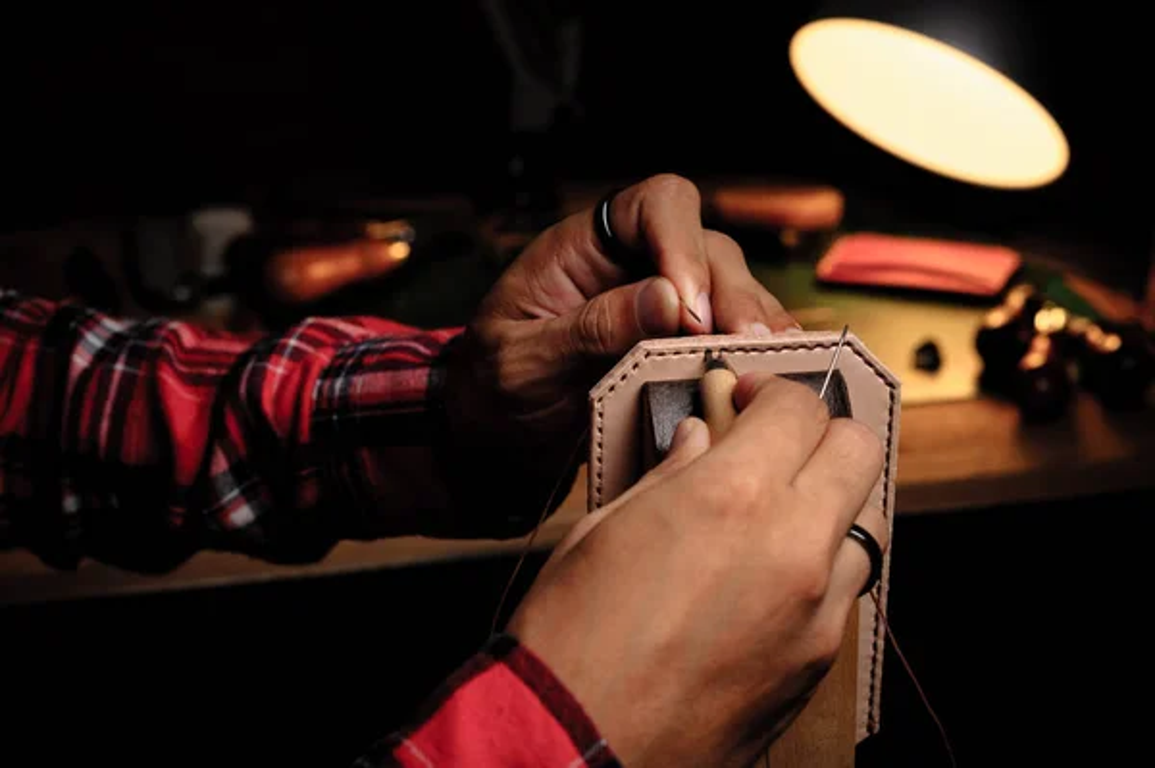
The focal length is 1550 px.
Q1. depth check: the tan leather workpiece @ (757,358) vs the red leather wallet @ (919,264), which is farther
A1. The red leather wallet

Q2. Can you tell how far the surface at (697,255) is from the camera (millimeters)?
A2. Approx. 562 mm

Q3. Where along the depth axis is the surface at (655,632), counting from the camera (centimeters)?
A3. Approx. 42.0 cm

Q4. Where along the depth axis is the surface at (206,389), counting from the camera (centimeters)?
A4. Approx. 63.6 cm

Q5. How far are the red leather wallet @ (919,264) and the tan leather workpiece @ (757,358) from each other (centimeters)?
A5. Approx. 43.2 cm

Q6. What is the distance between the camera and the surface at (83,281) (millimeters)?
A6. Approx. 879 mm

